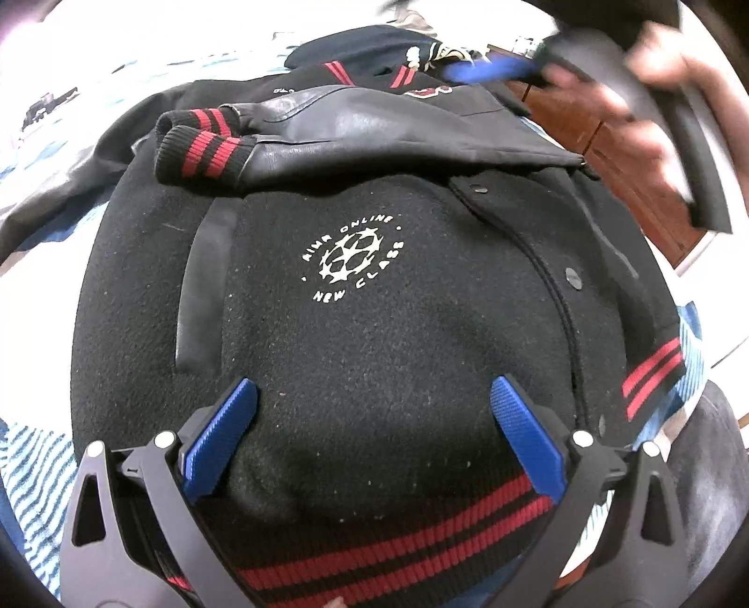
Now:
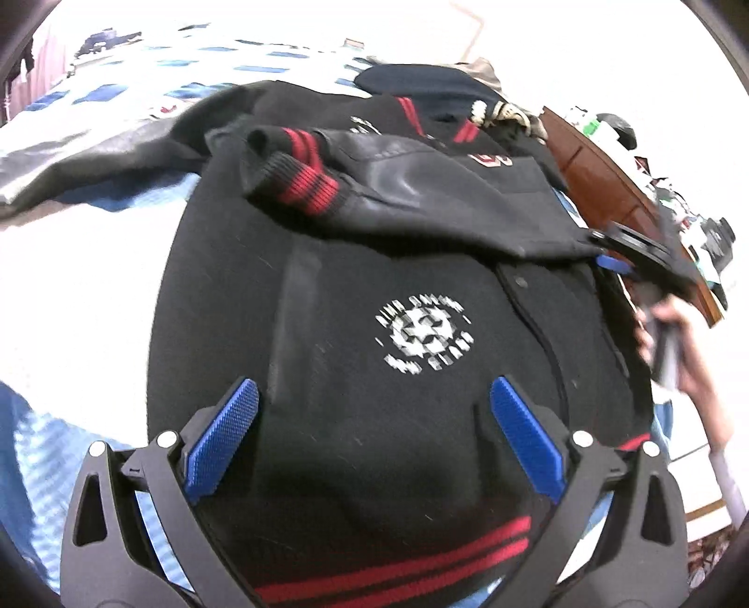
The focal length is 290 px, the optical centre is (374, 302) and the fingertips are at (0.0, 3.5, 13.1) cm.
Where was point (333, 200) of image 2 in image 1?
[236, 155]
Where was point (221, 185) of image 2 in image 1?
[139, 178]
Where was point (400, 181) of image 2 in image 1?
[316, 122]
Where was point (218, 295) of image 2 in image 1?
[133, 272]
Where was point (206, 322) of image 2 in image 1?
[120, 300]
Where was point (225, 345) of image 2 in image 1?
[137, 316]
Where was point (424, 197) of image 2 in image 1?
[342, 128]
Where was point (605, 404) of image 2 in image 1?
[616, 305]
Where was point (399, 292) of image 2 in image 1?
[328, 226]
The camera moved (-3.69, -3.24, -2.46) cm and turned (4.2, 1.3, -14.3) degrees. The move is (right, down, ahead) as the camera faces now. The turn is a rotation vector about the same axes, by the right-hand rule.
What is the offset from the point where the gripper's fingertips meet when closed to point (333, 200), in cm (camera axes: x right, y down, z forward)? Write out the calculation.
Same point in image 1: (236, 155)
Lens distortion: too large to triangulate
Estimated depth ≈ 18.4 cm
Right of the camera ≈ -2.8 cm
Down from the camera ≈ -6.8 cm
From the fingertips = (right, down, depth) - fingertips = (-2.8, -6.8, 18.4) - (0.0, 3.5, 13.1) = (-2.8, -10.3, 5.3) cm
Would closing now pinch that exact spot? no
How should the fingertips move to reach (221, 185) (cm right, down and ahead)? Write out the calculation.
Same point in image 1: (139, 178)
Lens distortion: too large to triangulate
Estimated depth ≈ 16.2 cm
Right of the camera ≈ -10.2 cm
Down from the camera ≈ -7.8 cm
From the fingertips = (right, down, depth) - fingertips = (-10.2, -7.8, 16.2) - (0.0, 3.5, 13.1) = (-10.2, -11.3, 3.1) cm
Would closing now pinch that exact spot? no
